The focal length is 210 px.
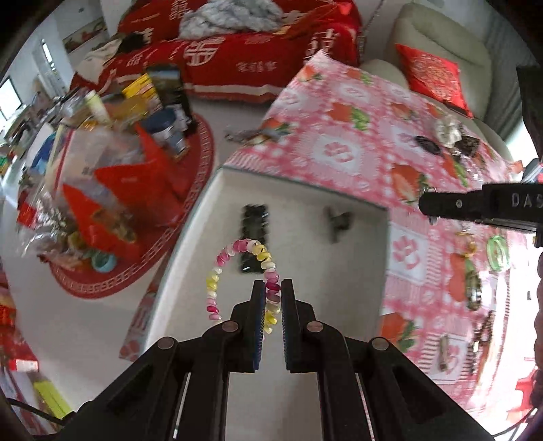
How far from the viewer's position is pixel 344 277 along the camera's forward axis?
21.4cm

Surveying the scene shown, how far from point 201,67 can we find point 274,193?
1226mm

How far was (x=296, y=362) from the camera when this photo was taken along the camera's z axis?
0.06 meters

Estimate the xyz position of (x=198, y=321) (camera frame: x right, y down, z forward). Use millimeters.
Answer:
(-78, 92, 191)

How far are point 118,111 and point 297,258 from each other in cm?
62.8

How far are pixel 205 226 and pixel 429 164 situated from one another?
0.39 m

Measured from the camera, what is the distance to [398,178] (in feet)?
0.91

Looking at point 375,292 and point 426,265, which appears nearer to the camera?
point 375,292

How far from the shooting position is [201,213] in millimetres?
223

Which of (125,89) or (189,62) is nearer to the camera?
(125,89)

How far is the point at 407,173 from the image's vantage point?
0.929 ft

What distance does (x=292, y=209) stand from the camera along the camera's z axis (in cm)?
24.5

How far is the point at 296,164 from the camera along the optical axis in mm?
284

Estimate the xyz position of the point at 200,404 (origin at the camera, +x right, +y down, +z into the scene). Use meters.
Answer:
(-0.019, 0.045, 0.038)

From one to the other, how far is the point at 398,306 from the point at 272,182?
0.686 feet

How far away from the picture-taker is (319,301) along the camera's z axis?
204 mm

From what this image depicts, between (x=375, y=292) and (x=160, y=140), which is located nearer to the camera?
(x=375, y=292)

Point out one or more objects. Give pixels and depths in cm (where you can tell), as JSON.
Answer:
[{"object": "white tray", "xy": [210, 217], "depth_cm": 24.2}, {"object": "long black hair clip", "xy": [254, 234]}, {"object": "pastel bead bracelet", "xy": [238, 271]}]
